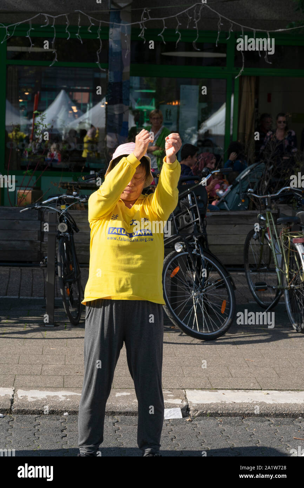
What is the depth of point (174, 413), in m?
8.857
